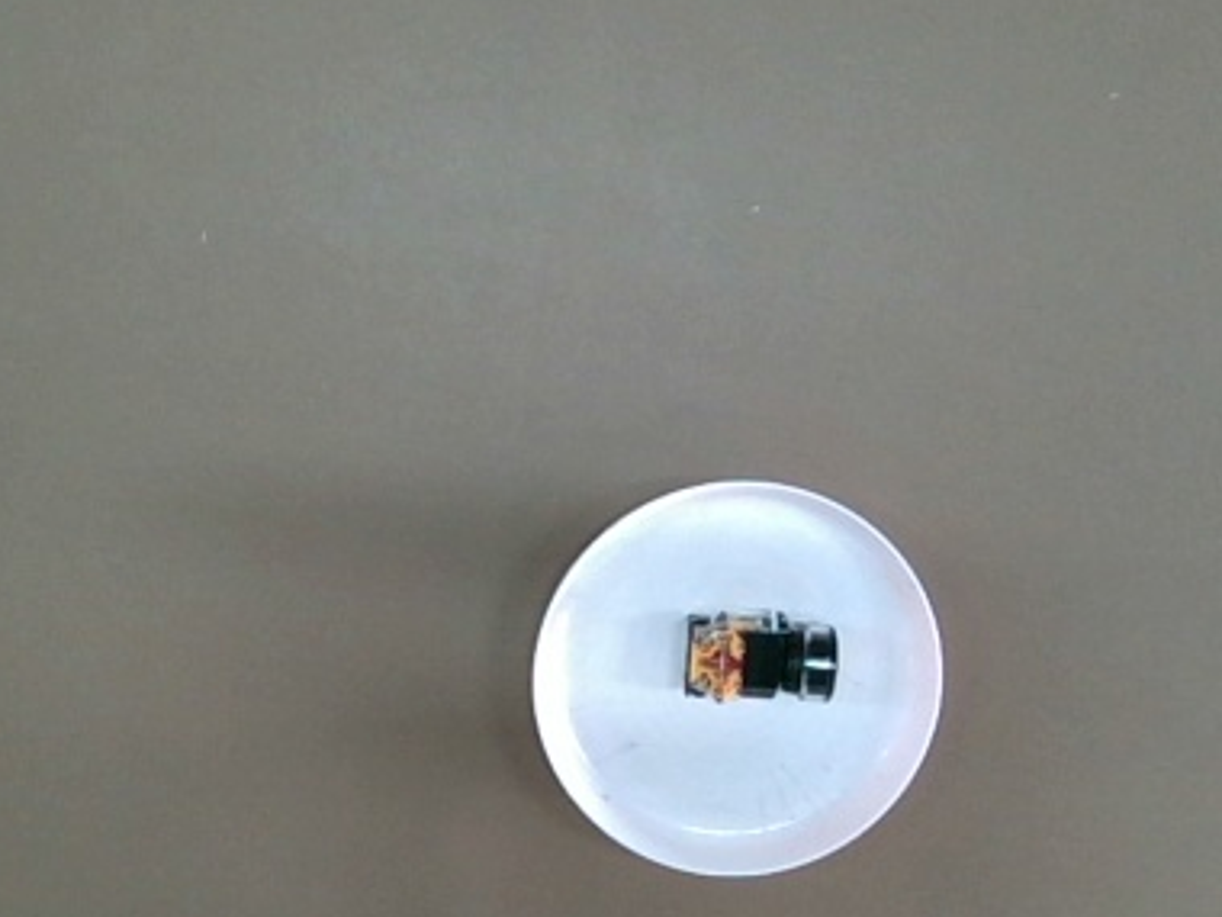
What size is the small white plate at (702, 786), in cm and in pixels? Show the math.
Actual size ≈ 18.5 cm
Opposite edges: (535, 678), (940, 678)
Size in pixels = 940 - 535 = 405 px
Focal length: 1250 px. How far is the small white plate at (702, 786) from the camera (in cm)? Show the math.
Distance from the camera = focal length * actual size / size in pixels = 1250 * 18.5 / 405 = 57.1 cm
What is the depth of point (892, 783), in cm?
58.1
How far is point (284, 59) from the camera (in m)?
0.529
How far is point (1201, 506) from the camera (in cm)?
56.7
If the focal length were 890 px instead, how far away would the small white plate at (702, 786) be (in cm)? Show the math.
Distance from the camera = focal length * actual size / size in pixels = 890 * 18.5 / 405 = 40.7 cm
